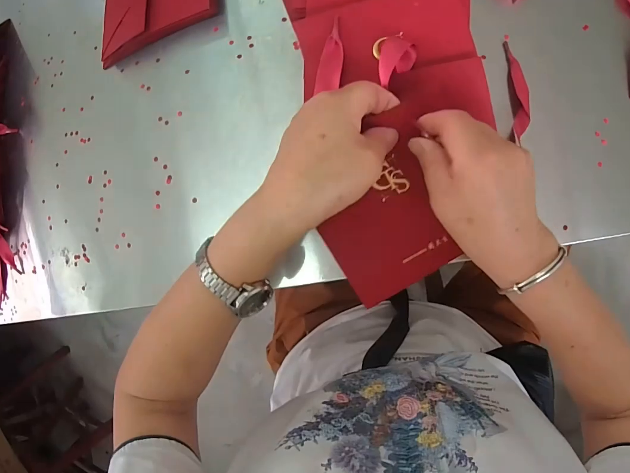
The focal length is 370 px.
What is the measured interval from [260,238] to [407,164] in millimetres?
134

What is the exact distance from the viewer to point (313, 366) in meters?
0.382

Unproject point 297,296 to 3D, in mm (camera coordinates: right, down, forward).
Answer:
(-24, 79, 481)

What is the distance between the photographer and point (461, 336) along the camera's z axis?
369 millimetres

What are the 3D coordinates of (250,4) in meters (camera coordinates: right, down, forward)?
(-0.074, -0.238, 0.318)

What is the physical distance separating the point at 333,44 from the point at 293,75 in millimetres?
59

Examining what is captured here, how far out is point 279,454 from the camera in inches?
8.75

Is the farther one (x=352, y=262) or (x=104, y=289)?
(x=104, y=289)

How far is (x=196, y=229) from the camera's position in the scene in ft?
1.107

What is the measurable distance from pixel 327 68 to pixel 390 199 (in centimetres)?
11.9

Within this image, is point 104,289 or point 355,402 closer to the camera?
point 355,402

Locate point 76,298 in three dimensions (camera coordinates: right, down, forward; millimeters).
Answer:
(-290, 67, 365)

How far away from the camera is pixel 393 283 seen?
0.997 feet

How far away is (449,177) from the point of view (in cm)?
22.1

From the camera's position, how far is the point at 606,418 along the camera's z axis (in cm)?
19.8

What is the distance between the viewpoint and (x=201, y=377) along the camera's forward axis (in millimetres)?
264

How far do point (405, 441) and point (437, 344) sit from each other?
0.461 feet

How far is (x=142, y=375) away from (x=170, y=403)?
3.0 centimetres

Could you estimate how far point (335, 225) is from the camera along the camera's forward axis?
299mm

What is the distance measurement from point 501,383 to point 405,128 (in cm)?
24.3
